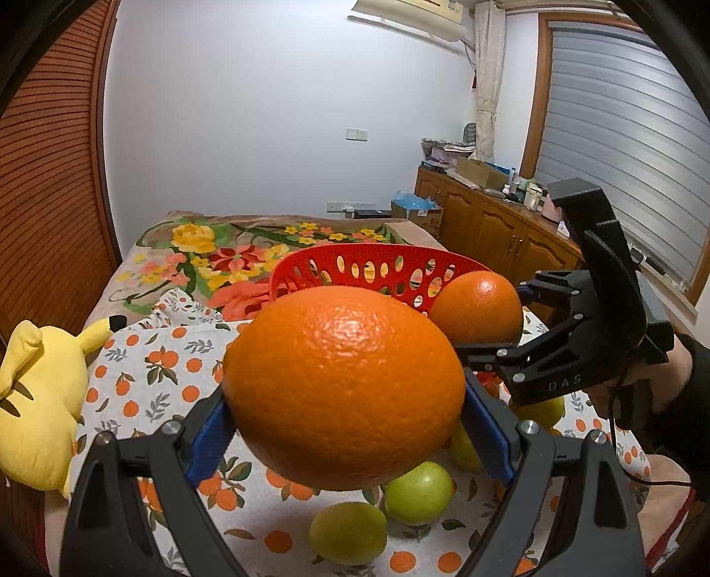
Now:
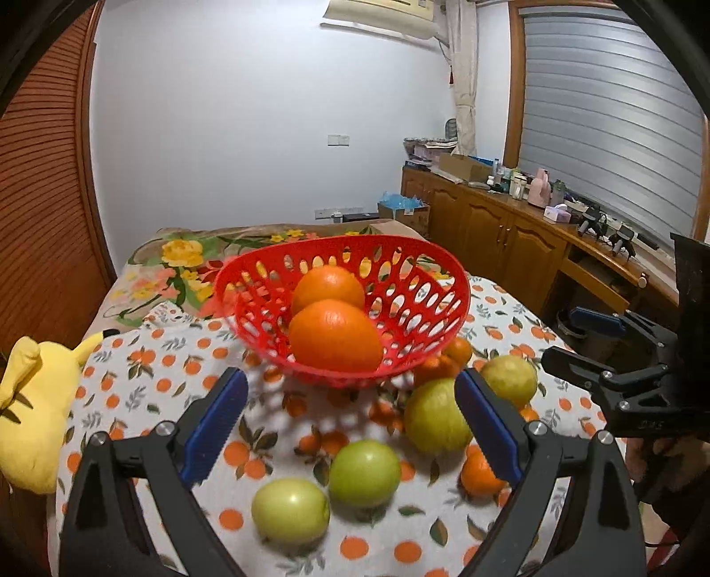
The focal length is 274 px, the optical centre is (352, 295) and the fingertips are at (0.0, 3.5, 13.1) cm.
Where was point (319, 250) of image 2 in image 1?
[369, 255]
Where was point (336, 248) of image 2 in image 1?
[385, 255]
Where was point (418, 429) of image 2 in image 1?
[464, 449]
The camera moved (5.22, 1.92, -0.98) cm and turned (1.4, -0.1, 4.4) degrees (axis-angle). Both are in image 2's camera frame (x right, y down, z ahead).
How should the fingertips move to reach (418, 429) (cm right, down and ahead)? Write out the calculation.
Same point in image 1: (464, 449)
Lens distortion: too large to triangulate
Estimated depth ~ 18.7 cm
Right of the camera ~ 5.1 cm
Down from the camera ~ 10.3 cm
Offset = (right, down, depth) - fingertips = (5.1, 10.3, 18.7) - (0.0, 3.5, 13.1) = (5.1, 6.8, 5.6) cm
Is that point where the fingertips would close? no
